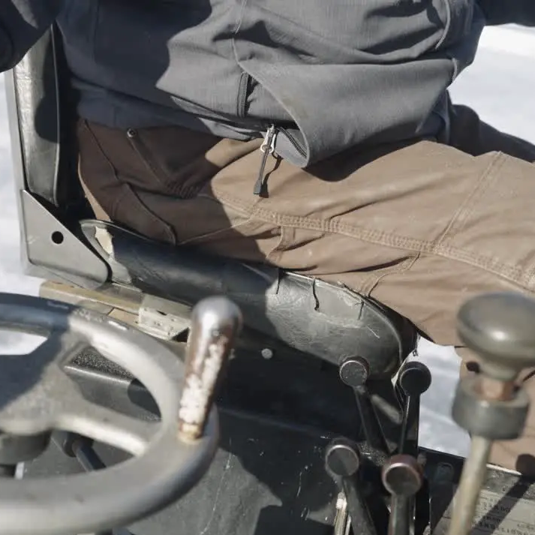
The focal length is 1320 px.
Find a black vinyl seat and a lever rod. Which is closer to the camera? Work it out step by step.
Black vinyl seat: at (159, 262), depth: about 137.4 cm
Lever rod: at (205, 362), depth: about 89.7 cm
Depths: 89.7 < 137.4
Closer: lever rod
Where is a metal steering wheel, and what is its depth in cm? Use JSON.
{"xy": [31, 416], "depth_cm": 97.4}
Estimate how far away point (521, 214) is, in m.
1.27
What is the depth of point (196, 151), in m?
1.38
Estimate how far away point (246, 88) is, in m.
1.31
